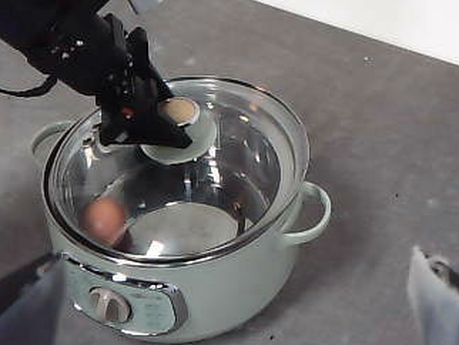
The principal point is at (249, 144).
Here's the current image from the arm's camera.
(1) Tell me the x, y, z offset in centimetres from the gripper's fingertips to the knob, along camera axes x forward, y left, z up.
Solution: (39.8, 11.5, -10.8)
